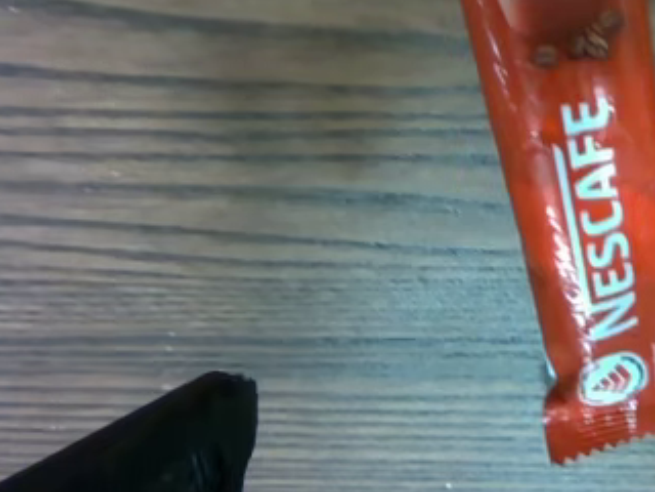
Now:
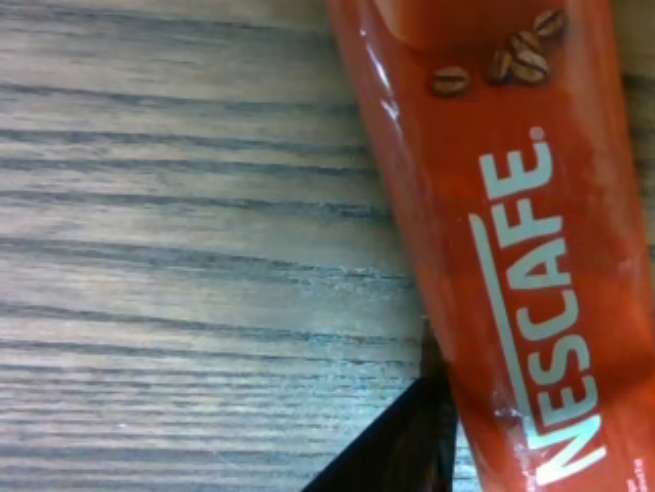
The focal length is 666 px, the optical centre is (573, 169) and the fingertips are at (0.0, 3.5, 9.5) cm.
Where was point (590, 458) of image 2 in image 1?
[627, 324]
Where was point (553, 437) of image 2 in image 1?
[602, 306]
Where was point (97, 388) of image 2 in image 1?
[253, 284]
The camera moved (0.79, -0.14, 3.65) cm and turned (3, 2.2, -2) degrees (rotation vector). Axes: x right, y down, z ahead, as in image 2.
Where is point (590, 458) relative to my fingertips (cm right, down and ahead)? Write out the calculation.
In image 1: (627, 324)
Lens distortion: small
Without the rotation = (627, 324) rotated by (-3, -2.2, 2) degrees = (596, 362)
Parallax in y = 362 - 458 = -96 px
Pixels from centre = 362 - 169 = 193 px
Depth = (focal length · move down - pixels from centre · move ahead) / parallax = (666 · (-0.14) - 193 · 3.65) / (-96) = (-93.24 - 704.45) / (-96) = -797.69 / (-96) = 8.3 cm
Right of the camera = (x - centre x) · depth / focal length = (590 - 573) · 8.3 / 666 = 0.2 cm
Down from the camera = (y - centre y) · depth / focal length = (458 - 169) · 8.3 / 666 = 3.6 cm
Offset = (right, down, depth) - fingertips = (0.2, 3.6, 8.3) - (0.0, 3.5, 9.5) = (0.2, 0.1, -1.2) cm
Between the fingers? yes
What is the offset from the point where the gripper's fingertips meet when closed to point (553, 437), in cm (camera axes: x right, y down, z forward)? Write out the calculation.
In image 1: (602, 306)
Lens distortion: small
Without the rotation = (602, 306) rotated by (-3, -2.2, 2) degrees = (571, 343)
Parallax in y = 343 - 437 = -94 px
Pixels from centre = 343 - 169 = 174 px
Depth = (focal length · move down - pixels from centre · move ahead) / parallax = (666 · (-0.14) - 174 · 3.65) / (-94) = (-93.24 - 635.1) / (-94) = -728.34 / (-94) = 7.7 cm
Right of the camera = (x - centre x) · depth / focal length = (553 - 573) · 7.7 / 666 = -0.2 cm
Down from the camera = (y - centre y) · depth / focal length = (437 - 169) · 7.7 / 666 = 3.1 cm
Offset = (right, down, depth) - fingertips = (-0.2, 3.1, 7.7) - (0.0, 3.5, 9.5) = (-0.2, -0.4, -1.8) cm
Between the fingers? maybe
